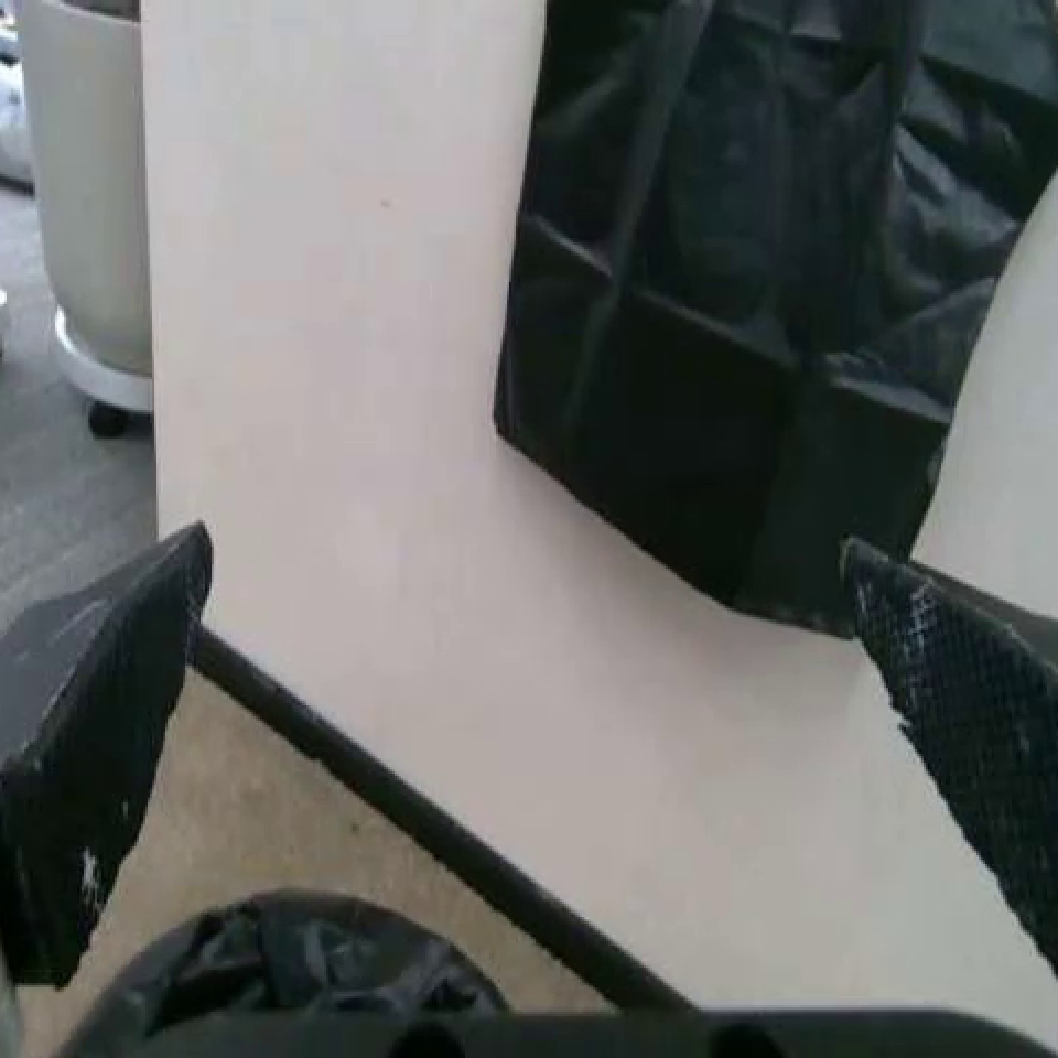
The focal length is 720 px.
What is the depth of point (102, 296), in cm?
108.1
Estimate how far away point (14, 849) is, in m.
0.07
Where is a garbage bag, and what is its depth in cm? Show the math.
Position in the image: (783, 192)
Endpoints: (515, 257), (982, 322)
Apparent span = sqrt((982 - 515)**2 + (322 - 257)**2) = 472 px
True span ~ 27.8 cm
Distance from the camera = focal length * true span / apparent span = 720 * 27.8 / 472 = 42.4 cm
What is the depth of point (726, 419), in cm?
42.0
